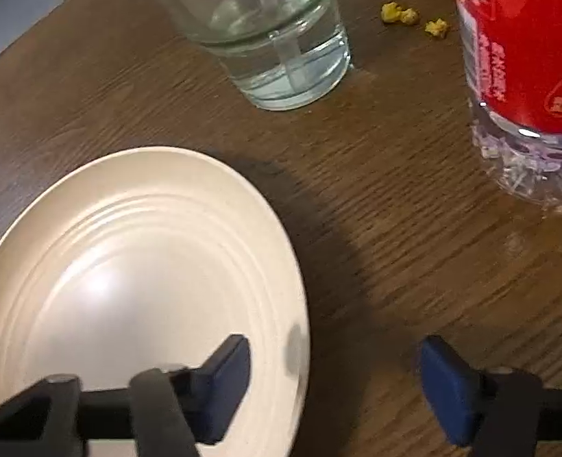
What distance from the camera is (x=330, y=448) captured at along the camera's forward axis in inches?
6.56

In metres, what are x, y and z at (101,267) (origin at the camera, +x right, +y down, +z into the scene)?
(-0.087, 0.019, 0.234)

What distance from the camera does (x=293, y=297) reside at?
6.47 inches

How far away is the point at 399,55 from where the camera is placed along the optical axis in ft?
0.773

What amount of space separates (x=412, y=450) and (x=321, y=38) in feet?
0.568

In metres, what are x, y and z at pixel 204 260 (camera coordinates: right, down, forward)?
(-0.032, 0.013, 0.208)

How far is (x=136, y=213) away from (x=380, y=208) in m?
0.112

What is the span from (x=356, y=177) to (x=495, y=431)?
155 mm

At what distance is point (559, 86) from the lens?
0.373 ft

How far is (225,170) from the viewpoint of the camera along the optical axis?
202mm

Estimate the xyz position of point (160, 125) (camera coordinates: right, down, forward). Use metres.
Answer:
(-0.068, -0.057, 0.276)

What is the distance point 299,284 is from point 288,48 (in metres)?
0.107

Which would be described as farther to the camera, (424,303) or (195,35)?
(195,35)

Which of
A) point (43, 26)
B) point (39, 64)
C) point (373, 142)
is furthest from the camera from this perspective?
point (43, 26)

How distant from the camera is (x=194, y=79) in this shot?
285 millimetres

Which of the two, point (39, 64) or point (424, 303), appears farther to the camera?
point (39, 64)

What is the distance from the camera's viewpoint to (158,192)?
22.6 cm

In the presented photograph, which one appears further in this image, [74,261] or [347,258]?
[74,261]

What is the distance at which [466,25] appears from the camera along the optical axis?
0.125m

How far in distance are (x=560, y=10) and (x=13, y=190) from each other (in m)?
0.325

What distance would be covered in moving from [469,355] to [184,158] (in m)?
0.140

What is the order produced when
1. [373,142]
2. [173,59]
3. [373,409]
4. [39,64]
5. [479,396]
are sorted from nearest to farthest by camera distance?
1. [479,396]
2. [373,409]
3. [373,142]
4. [173,59]
5. [39,64]

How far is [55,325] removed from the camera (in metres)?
0.232
